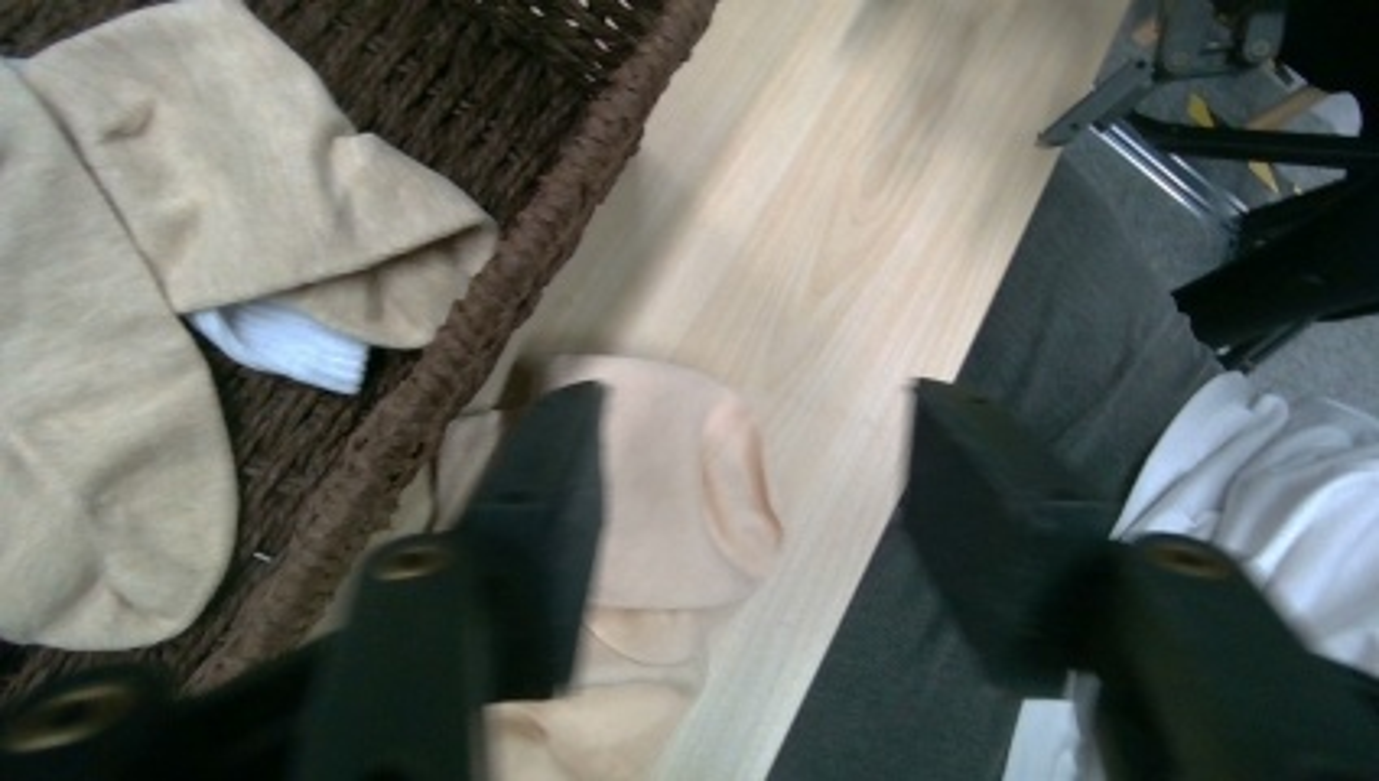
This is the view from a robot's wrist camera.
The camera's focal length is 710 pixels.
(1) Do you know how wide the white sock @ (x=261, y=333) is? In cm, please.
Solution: 2.0 cm
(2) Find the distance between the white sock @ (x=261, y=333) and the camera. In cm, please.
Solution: 20.3 cm
